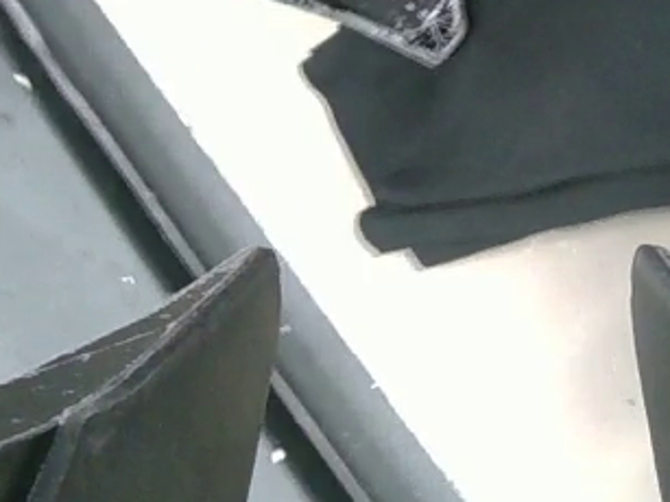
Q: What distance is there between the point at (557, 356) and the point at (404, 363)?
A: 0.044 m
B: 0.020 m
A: A: 0.044 m
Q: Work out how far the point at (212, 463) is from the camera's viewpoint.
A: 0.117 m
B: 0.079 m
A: A: 0.117 m
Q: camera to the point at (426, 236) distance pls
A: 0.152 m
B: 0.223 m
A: B: 0.223 m
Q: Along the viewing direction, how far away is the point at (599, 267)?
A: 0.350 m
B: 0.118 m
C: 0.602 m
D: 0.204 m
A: D: 0.204 m
